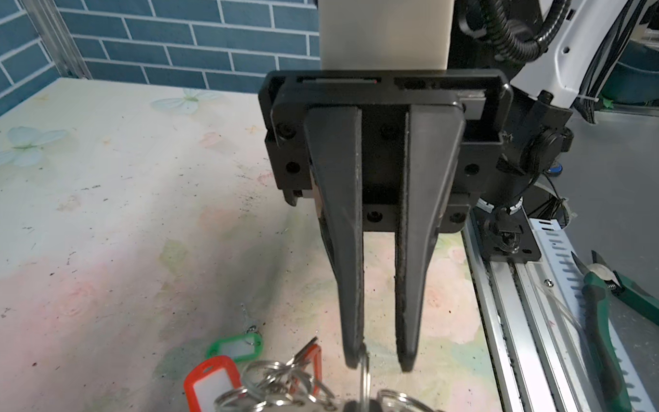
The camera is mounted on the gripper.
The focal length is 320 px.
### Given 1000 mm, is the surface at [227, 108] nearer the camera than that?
yes

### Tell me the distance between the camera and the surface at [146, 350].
about 303 mm

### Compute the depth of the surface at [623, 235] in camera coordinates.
about 394 mm

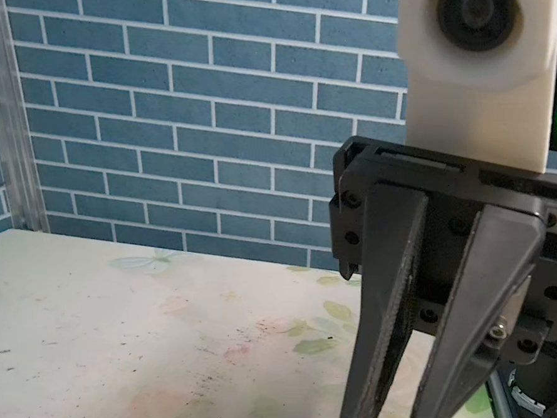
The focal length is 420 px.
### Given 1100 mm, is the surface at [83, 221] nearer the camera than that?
yes

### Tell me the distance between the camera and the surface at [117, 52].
about 722 mm

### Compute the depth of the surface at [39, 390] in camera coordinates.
about 411 mm

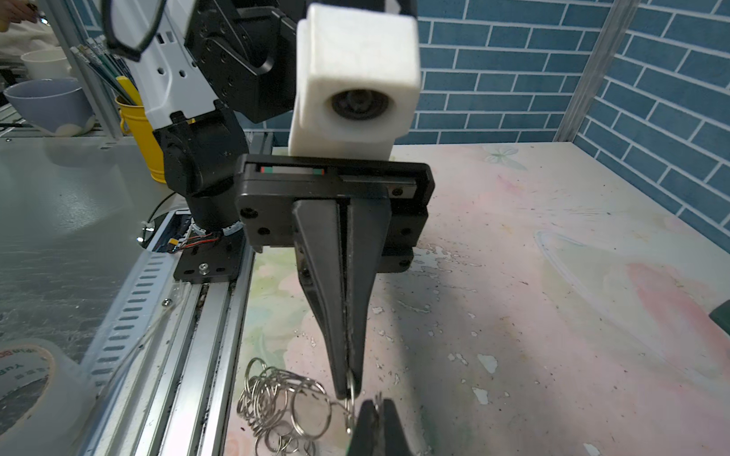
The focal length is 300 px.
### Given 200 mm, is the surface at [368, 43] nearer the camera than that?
yes

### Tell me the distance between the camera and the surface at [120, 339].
about 304 mm

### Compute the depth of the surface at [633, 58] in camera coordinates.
about 623 mm

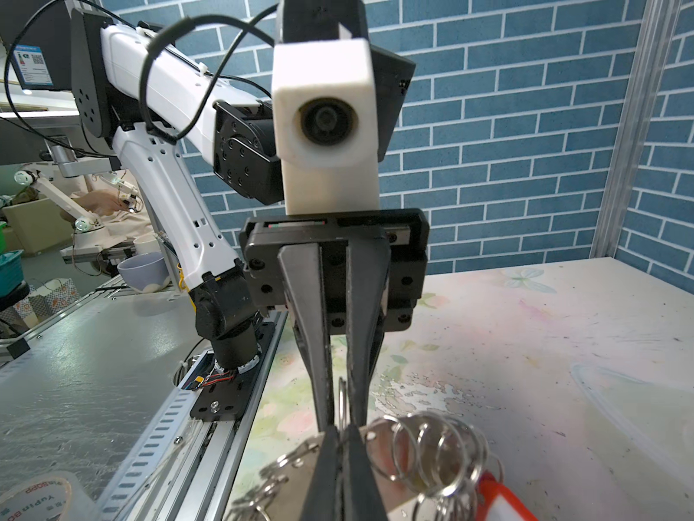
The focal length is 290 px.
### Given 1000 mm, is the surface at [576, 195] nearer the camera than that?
yes

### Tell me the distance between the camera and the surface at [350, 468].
about 72 mm

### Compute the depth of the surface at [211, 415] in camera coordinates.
about 362 mm

